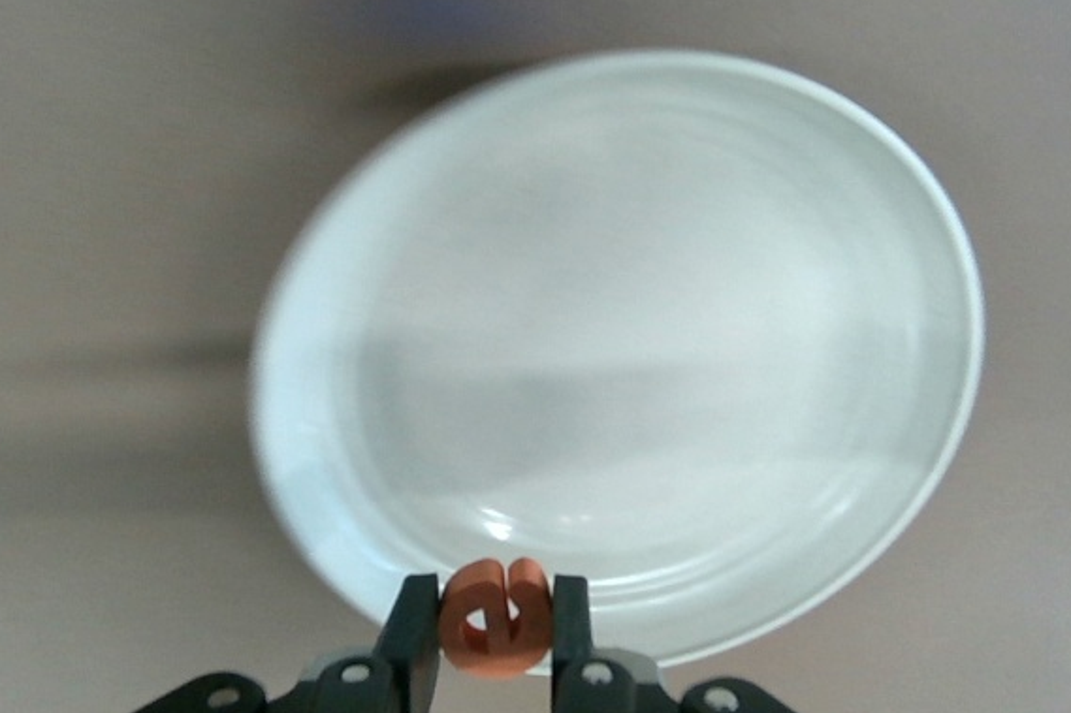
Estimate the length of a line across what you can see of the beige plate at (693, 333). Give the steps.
Physical size: about 19.0 cm
Edge pixels: (271, 293), (972, 406)
Size in pixels = sqrt((972 - 271)^2 + (406 - 293)^2) = 710 px
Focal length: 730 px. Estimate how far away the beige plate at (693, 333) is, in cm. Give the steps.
Distance from the camera = focal length * physical size / size in pixels = 730 * 19.0 / 710 = 19.5 cm
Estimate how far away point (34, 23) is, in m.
0.160
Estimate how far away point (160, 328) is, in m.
0.197
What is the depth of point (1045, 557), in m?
0.276
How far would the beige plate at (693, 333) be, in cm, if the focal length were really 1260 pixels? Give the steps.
Distance from the camera = focal length * physical size / size in pixels = 1260 * 19.0 / 710 = 33.7 cm
